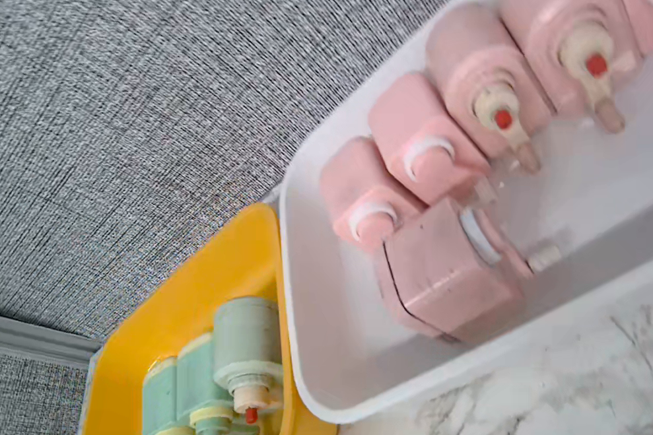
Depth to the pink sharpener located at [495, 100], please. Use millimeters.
That's 275 millimeters.
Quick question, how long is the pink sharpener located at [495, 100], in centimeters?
Probably 11.8 centimeters.
